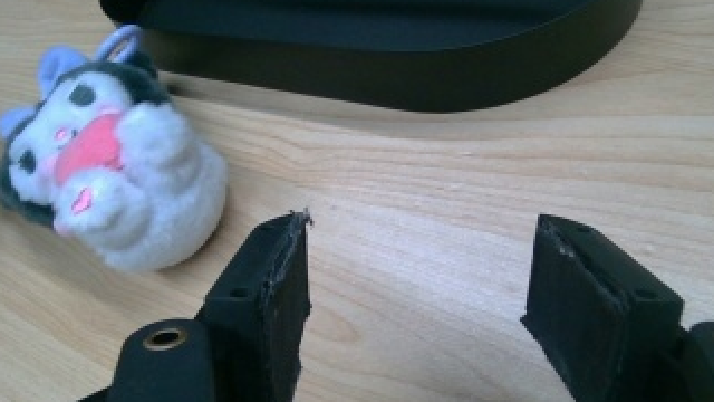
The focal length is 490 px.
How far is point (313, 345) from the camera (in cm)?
15.2
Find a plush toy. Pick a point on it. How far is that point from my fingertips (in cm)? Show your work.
Where the fingertips would meet: at (418, 271), depth ≈ 11.2 cm
Plush toy: at (119, 177), depth ≈ 15.8 cm
Ahead = object depth − fingertip depth = 15.8 − 11.2 = 4.6 cm
Right of the fingertips ≈ -9.4 cm
Down from the fingertips ≈ -2.7 cm
Straight-line distance = √(ahead² + right² + down²) = √(4.6² + (-9.4)² + (-2.7)²) = 10.8 cm
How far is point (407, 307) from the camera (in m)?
0.15
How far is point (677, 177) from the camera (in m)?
0.15
